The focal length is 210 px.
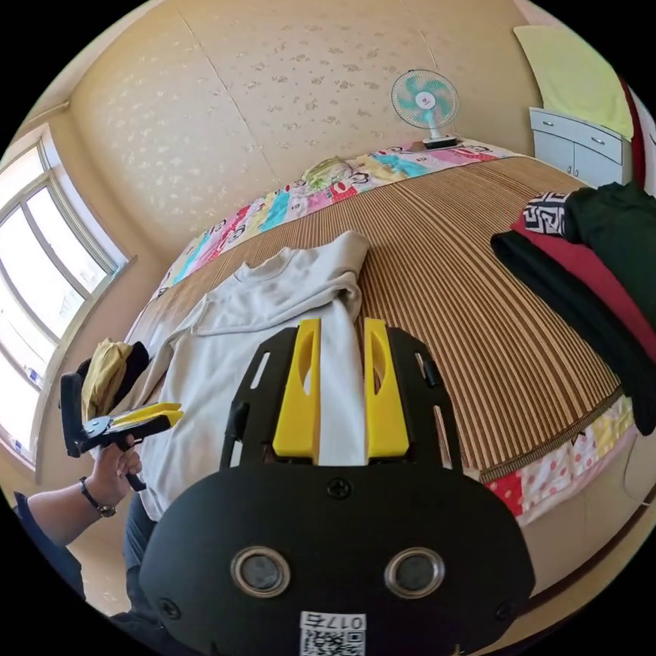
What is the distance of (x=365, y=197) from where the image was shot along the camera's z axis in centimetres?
74.9

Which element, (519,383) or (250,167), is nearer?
(519,383)

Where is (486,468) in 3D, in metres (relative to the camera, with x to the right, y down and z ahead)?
(0.174, 0.157, 0.160)

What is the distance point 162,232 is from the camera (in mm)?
1666

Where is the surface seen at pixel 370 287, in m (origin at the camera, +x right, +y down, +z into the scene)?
(0.086, -0.084, 0.417)

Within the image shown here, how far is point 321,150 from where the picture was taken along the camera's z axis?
1.30m

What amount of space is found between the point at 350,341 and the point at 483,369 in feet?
0.66

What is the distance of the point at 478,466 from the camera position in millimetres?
167

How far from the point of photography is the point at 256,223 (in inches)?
43.62

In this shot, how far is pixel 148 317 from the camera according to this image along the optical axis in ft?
3.27

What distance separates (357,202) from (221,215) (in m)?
1.55

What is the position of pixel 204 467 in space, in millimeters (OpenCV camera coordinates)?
(-221, 245, 285)

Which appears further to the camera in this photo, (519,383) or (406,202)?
(406,202)

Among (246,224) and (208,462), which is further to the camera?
(246,224)

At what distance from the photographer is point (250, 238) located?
0.94m

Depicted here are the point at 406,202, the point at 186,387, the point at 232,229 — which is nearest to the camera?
the point at 186,387

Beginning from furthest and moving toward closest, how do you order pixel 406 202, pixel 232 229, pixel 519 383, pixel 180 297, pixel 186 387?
pixel 232 229, pixel 180 297, pixel 406 202, pixel 186 387, pixel 519 383

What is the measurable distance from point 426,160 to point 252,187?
138.8 cm

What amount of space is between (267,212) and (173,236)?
138.1 cm

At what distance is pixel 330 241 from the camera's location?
0.61 meters

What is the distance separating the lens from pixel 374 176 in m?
0.90

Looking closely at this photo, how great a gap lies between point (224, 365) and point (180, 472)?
0.25 meters

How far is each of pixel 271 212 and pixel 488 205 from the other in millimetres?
1136
